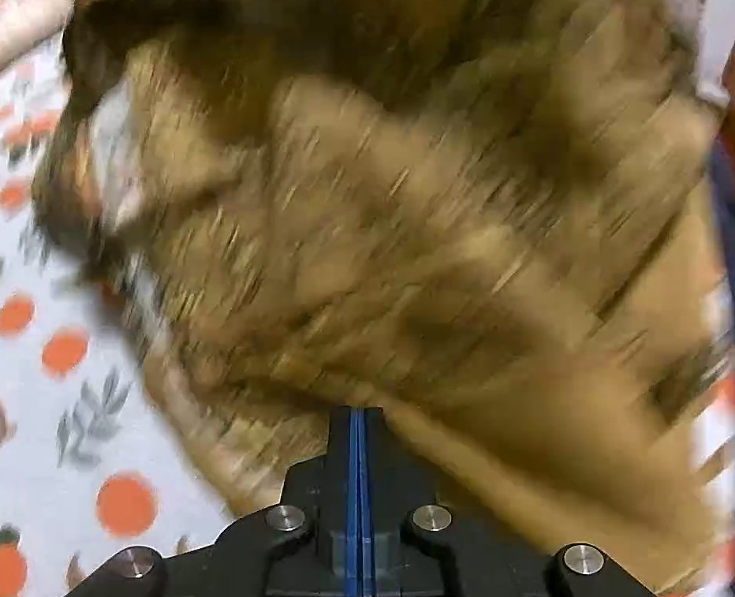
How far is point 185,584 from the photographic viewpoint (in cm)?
6.2

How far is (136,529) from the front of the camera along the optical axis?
0.124 m

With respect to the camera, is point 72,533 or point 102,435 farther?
point 102,435

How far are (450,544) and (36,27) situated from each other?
0.509m

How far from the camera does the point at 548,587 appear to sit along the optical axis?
6.5 cm

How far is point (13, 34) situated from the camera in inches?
12.13

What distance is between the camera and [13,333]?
0.514 ft

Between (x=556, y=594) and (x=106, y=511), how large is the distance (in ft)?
0.424

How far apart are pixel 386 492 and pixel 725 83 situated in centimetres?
211.6

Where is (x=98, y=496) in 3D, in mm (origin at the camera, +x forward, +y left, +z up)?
(128, 85, -63)

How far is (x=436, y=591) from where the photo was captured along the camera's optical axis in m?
0.064

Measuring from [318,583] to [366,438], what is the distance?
4.1 centimetres

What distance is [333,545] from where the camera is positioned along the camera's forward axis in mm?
71

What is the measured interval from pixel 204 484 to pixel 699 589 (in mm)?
174

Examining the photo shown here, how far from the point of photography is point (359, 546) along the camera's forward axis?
73mm

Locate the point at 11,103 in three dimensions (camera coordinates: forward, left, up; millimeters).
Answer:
(261, 255, 141)

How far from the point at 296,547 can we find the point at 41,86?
1.183ft

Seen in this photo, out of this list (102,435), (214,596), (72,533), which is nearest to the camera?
(214,596)

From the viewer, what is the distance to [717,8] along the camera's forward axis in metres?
1.314

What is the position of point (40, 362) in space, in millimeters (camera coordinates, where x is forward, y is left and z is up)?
(152, 122, -24)

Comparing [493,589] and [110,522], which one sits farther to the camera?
[110,522]

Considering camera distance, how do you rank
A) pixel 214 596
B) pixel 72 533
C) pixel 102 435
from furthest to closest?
1. pixel 102 435
2. pixel 72 533
3. pixel 214 596
